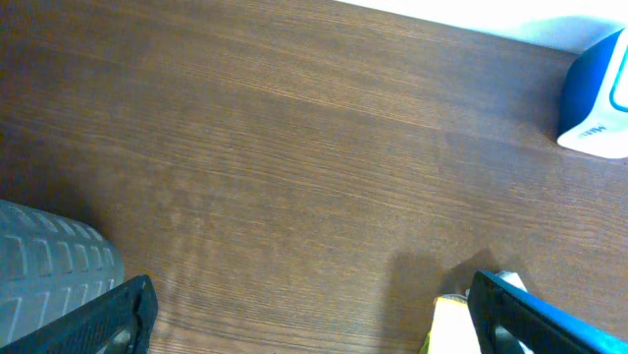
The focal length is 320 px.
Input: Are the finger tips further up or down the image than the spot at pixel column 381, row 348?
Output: up
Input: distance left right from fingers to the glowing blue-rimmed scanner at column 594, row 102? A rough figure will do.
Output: 30cm right
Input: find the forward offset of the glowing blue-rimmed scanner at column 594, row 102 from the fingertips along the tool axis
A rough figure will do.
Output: ~27cm
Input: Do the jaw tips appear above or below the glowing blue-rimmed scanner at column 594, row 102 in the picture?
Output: below
